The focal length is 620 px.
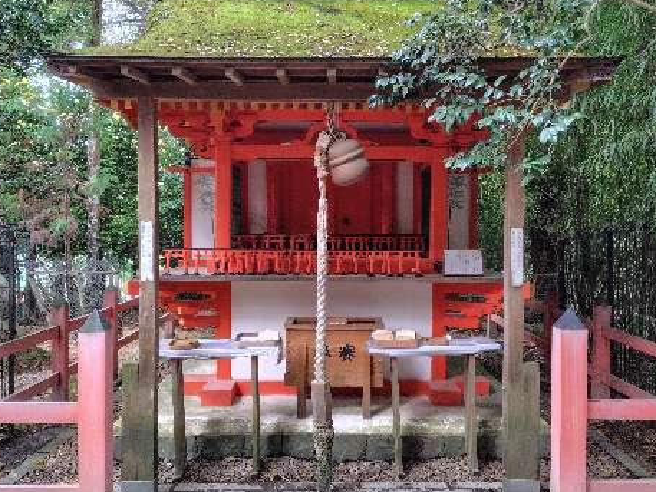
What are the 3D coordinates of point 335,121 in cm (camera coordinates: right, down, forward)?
(6, -99, 491)

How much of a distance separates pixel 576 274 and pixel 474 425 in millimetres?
3630

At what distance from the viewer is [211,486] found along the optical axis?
16.1 feet

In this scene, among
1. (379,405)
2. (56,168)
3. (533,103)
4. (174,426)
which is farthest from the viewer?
(56,168)

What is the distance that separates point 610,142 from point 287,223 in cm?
383

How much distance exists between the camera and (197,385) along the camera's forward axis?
6.51 m

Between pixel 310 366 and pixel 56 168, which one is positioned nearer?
pixel 310 366

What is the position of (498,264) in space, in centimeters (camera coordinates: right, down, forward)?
(349, 38, 1251)

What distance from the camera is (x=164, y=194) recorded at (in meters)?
14.3

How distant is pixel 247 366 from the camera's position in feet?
21.4

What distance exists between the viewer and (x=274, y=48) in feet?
15.1

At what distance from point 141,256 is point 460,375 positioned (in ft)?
14.5

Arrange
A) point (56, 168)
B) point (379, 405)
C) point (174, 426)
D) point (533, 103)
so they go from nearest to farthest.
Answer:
point (533, 103)
point (174, 426)
point (379, 405)
point (56, 168)

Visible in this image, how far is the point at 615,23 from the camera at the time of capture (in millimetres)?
5972

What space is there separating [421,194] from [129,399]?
165 inches

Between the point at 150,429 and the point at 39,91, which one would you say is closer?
the point at 150,429

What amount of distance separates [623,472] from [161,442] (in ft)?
12.9

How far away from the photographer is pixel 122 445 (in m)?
4.60

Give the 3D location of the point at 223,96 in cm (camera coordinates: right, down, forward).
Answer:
(-79, -113, 472)

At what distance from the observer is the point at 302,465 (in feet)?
17.4

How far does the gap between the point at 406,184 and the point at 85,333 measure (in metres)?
4.65

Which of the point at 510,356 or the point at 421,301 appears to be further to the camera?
the point at 421,301

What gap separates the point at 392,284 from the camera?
6.47 meters
